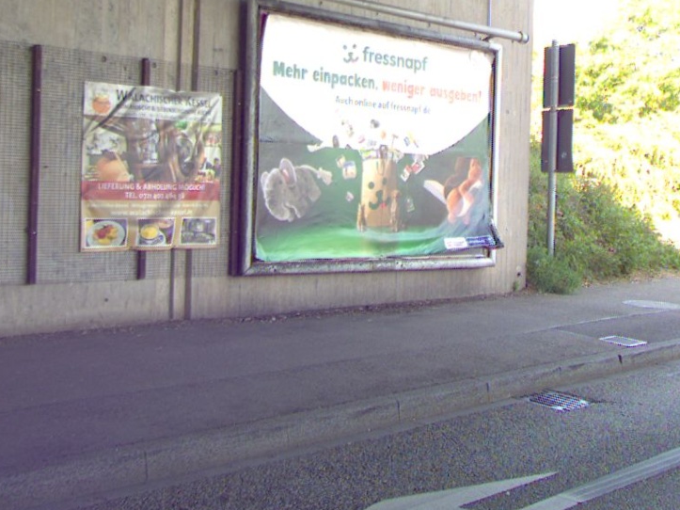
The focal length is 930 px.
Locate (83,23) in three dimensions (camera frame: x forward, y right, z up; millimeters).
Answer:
(8243, -2302, 2001)

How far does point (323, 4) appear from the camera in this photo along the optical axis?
32.5 ft

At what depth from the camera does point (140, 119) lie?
862 centimetres

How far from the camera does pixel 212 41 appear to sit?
9112 millimetres

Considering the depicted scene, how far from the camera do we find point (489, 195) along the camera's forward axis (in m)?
11.6

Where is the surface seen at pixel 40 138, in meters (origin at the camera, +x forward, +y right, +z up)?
(8.05, -2.59, 0.97)

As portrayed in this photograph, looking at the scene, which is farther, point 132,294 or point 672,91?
point 672,91

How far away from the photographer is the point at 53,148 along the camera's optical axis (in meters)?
8.15

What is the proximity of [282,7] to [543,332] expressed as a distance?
13.4 feet

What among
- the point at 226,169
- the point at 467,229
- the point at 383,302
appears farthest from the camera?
the point at 467,229

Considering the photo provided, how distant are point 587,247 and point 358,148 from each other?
207 inches

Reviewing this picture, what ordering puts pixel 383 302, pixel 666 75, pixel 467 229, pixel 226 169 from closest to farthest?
pixel 226 169 < pixel 383 302 < pixel 467 229 < pixel 666 75

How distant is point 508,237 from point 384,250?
7.74ft

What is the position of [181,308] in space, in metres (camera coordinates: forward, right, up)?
(9.17, -1.55, -0.49)

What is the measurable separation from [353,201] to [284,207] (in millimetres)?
934

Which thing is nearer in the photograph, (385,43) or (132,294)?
(132,294)

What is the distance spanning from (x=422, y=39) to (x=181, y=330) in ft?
15.0

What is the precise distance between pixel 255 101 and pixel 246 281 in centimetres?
178

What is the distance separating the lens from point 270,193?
9.55 metres

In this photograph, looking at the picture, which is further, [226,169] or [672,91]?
[672,91]

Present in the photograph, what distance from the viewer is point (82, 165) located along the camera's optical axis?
834cm

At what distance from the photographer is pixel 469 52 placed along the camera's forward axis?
1132cm

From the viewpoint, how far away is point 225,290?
30.9ft
